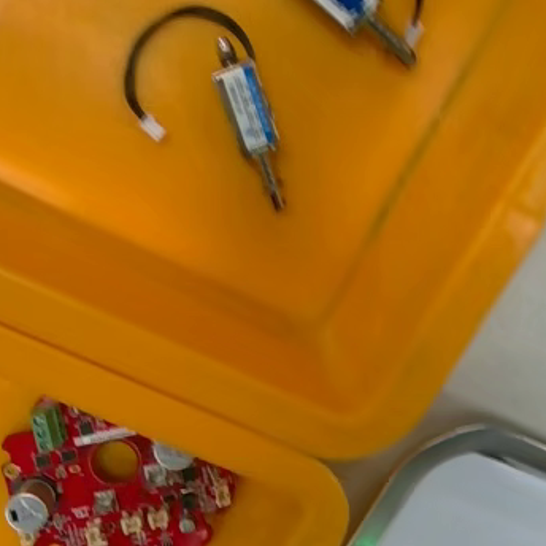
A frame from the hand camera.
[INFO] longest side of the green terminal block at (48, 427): 1.9 cm.
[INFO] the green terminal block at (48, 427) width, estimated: 1.2 cm.
